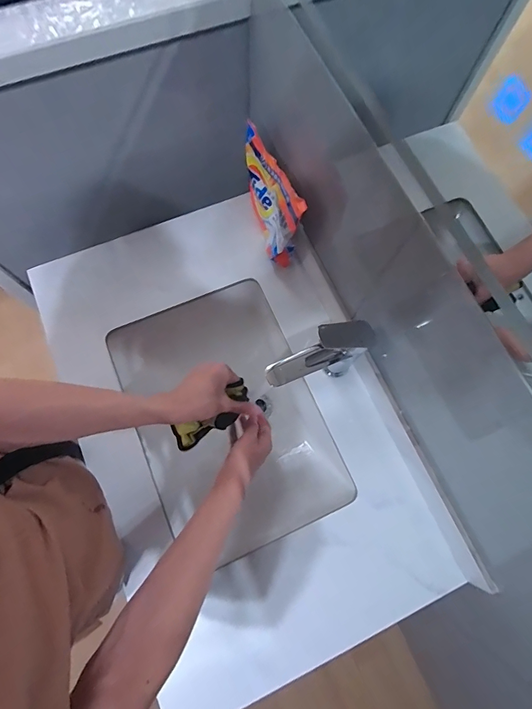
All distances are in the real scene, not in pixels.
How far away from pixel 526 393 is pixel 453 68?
0.715 meters

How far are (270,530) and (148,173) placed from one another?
2.251ft

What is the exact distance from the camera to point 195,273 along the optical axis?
0.757 m

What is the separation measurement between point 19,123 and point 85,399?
0.427m

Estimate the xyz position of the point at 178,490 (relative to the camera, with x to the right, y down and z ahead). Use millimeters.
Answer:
(-157, 245, 670)

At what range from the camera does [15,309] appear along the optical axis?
58.19 inches

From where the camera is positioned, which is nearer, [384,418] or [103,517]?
[103,517]

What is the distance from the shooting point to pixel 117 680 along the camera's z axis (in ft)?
1.164

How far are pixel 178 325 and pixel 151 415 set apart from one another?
0.251 m

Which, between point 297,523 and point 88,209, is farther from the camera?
point 88,209

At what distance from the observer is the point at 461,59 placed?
2.623 ft

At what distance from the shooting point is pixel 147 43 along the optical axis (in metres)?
0.510

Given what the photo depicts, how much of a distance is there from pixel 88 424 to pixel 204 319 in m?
0.322

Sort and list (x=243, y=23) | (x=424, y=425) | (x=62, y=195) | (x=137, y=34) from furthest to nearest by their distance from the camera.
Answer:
1. (x=424, y=425)
2. (x=62, y=195)
3. (x=243, y=23)
4. (x=137, y=34)

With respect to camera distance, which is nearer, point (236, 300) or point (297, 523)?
point (297, 523)

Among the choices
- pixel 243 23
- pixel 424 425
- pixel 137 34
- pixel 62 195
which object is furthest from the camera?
pixel 424 425

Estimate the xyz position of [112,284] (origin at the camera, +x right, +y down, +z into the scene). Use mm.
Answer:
(-303, -138, 737)

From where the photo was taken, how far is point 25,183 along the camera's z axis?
62.7 centimetres

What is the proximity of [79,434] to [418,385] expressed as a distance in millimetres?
616

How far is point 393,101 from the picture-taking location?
85.7 centimetres

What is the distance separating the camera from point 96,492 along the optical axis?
20.24 inches

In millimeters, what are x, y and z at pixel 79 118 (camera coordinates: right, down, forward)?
(-286, -361, 571)

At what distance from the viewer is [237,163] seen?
0.791 m
